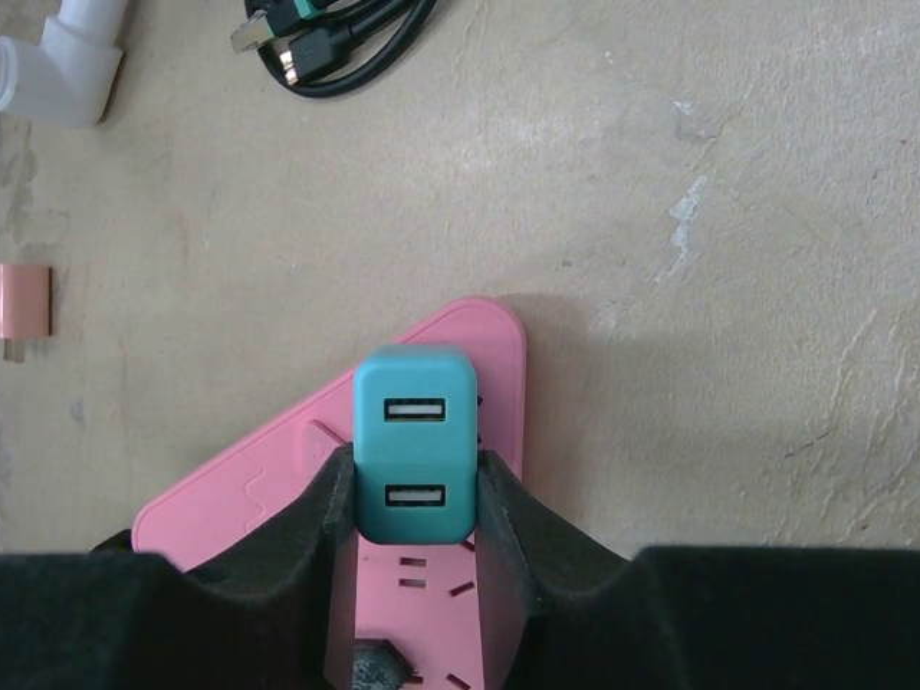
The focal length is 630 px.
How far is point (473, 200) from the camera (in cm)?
20.6
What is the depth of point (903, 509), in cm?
14.5
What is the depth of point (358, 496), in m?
0.126
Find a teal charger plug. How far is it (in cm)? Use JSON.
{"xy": [414, 380], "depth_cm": 12.7}
